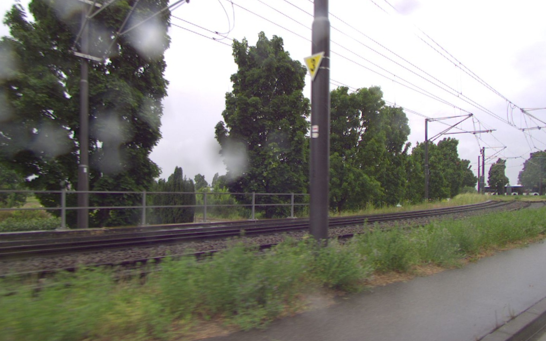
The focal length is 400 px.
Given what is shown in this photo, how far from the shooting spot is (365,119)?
93.9ft

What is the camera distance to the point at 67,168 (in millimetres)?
13959

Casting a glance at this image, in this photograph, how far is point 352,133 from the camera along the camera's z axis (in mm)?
27701

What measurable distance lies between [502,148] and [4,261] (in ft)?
207

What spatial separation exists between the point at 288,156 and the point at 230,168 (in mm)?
3271

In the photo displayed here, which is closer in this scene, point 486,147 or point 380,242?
point 380,242

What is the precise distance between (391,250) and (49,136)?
37.8ft

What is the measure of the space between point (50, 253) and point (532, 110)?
108ft

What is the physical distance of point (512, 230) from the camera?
10.3 meters

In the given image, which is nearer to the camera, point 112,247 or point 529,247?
point 112,247

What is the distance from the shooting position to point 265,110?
20.6 m

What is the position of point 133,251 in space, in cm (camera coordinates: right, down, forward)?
(-286, 160, 792)

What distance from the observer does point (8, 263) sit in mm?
6407

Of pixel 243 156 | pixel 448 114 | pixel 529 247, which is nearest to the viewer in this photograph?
pixel 529 247

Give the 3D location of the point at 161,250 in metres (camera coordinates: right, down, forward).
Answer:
(-2.39, 1.65, 8.32)

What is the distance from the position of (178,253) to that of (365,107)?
75.3 ft

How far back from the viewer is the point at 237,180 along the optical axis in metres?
21.0

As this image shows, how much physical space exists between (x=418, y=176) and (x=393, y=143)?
10.0 metres

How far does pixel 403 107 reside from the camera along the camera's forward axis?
126 feet

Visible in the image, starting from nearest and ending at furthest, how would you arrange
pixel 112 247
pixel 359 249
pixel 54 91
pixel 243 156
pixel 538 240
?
1. pixel 359 249
2. pixel 112 247
3. pixel 538 240
4. pixel 54 91
5. pixel 243 156

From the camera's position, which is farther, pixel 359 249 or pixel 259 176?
pixel 259 176

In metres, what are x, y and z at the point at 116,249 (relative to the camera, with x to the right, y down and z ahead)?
(-3.41, 1.65, 8.38)

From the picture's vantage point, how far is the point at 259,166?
20.4 m
